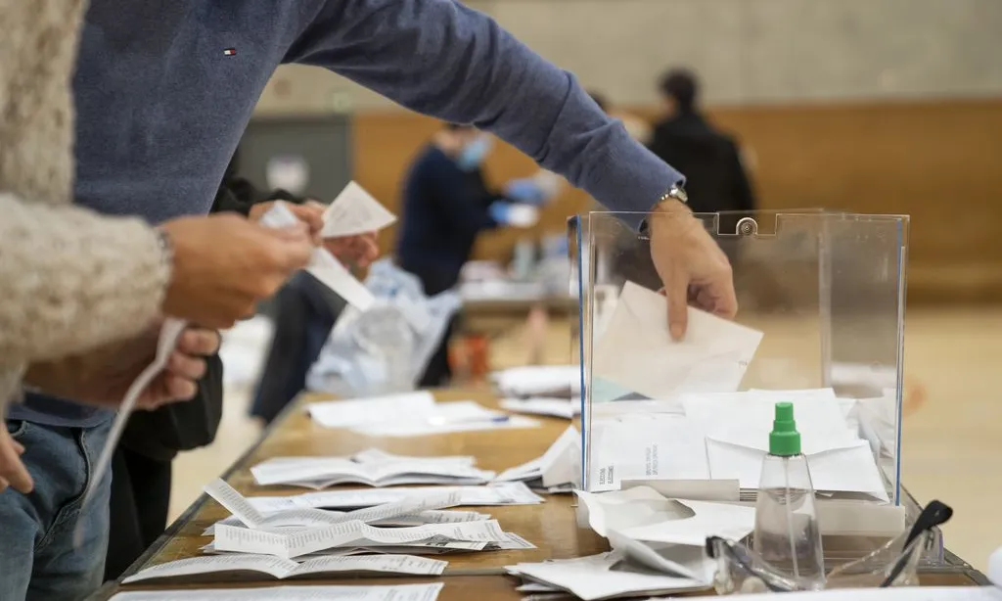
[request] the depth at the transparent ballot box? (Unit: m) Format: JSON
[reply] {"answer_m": 2.04}
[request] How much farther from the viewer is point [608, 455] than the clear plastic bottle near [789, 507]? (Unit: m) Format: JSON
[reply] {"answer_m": 0.27}
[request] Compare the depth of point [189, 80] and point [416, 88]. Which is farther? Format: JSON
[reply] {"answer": "point [416, 88]"}
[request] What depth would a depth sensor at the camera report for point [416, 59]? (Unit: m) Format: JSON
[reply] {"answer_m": 2.08}
